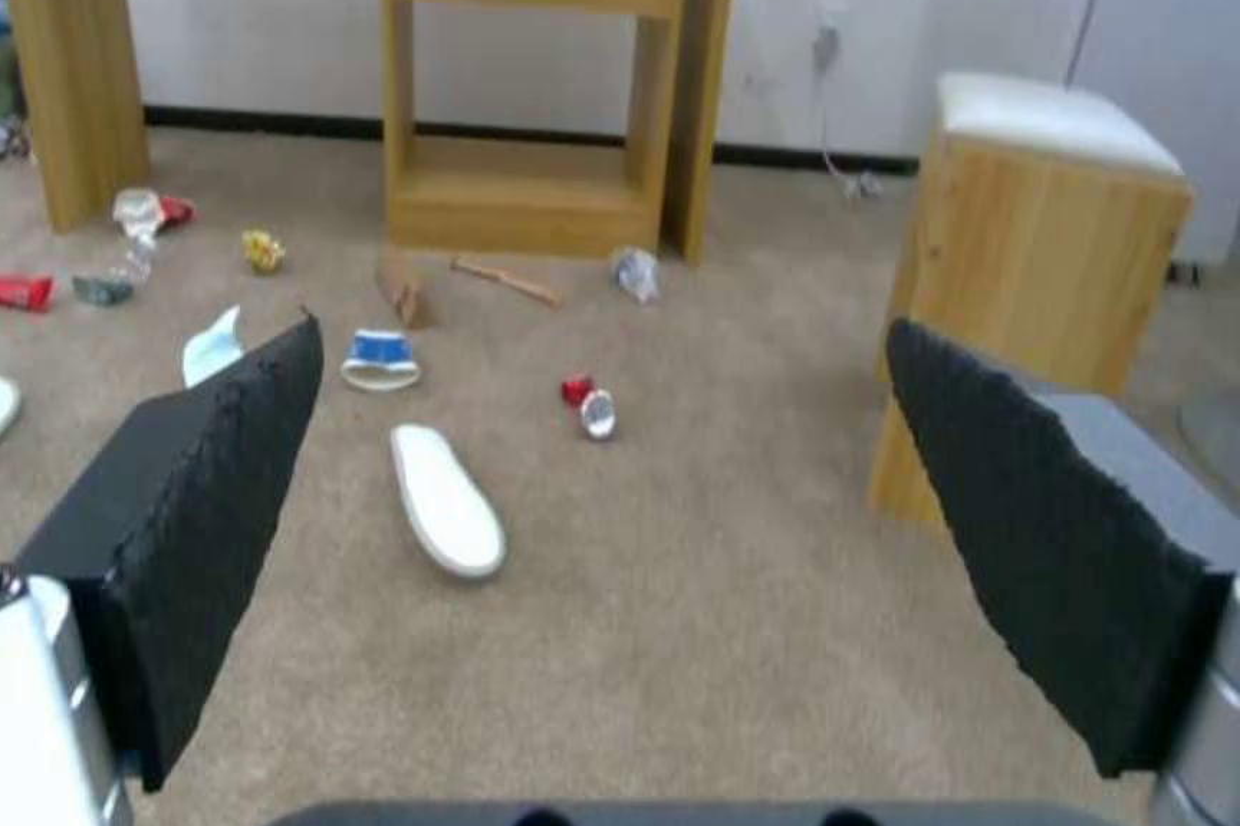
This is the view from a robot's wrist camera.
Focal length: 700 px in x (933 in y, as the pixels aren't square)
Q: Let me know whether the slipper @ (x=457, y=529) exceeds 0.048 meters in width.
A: Yep
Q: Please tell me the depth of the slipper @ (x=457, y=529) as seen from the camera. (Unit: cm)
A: 81.9 centimeters
